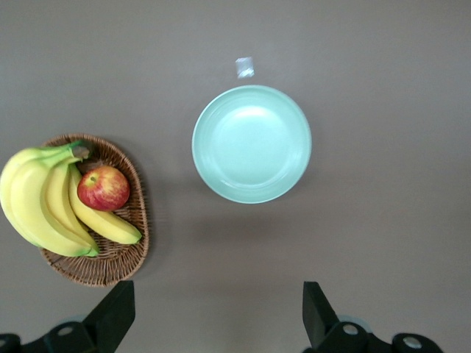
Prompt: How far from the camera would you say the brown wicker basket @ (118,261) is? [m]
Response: About 0.528 metres

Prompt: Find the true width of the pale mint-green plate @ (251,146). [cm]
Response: About 19.7 centimetres

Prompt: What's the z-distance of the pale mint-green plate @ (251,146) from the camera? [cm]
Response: About 49.6 centimetres

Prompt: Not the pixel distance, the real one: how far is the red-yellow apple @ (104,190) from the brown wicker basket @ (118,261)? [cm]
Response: About 15.5 centimetres

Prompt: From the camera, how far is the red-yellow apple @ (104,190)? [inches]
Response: About 17.8 inches

